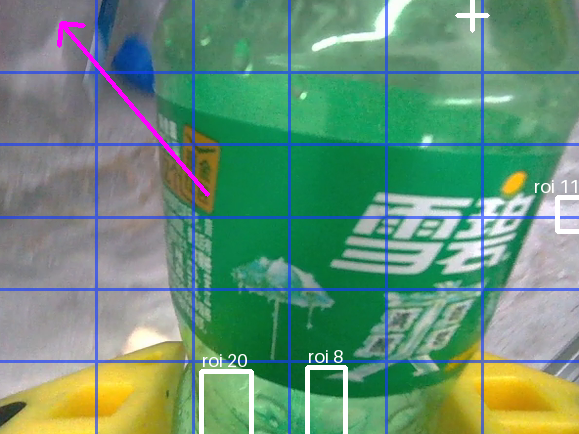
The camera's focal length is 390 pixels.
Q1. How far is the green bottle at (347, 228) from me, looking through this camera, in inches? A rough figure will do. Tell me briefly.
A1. I'd estimate 2 inches.

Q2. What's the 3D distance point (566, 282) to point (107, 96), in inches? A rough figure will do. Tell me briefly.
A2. 16 inches or so.

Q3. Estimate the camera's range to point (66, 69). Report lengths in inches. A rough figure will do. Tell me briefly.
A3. I'd estimate 9 inches.

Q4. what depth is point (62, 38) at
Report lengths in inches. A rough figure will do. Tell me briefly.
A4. Point (62, 38) sits about 9 inches away.

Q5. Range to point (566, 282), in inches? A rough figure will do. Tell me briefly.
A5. The camera is 14 inches from point (566, 282).

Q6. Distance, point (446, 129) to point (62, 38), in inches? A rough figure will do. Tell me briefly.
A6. I'd say 11 inches.

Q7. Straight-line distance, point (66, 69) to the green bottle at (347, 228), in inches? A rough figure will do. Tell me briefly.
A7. Approximately 10 inches.

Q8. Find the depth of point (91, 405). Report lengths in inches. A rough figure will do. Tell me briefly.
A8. Its depth is about 3 inches.

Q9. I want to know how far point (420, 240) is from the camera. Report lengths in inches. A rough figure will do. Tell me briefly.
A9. Maybe 2 inches.

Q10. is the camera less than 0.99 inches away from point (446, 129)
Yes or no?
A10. No

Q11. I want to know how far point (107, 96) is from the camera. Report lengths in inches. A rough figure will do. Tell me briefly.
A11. That's 9 inches.

